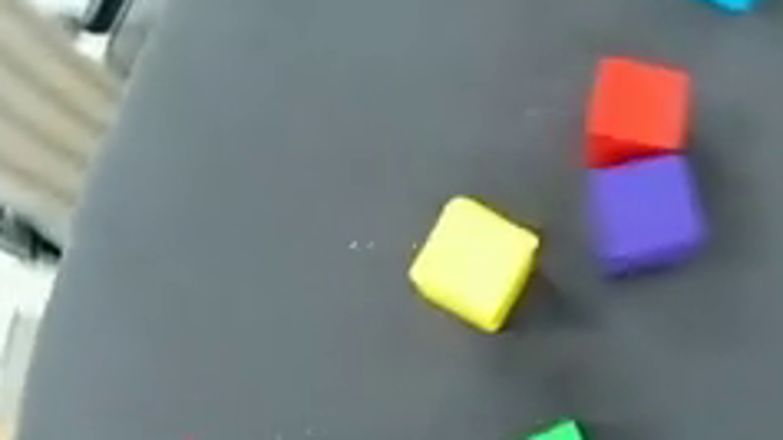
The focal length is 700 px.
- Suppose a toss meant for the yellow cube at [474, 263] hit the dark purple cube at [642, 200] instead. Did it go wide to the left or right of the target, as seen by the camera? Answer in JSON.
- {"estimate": "right"}
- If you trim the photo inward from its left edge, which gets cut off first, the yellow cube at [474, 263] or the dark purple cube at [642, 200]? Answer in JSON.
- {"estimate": "the yellow cube"}
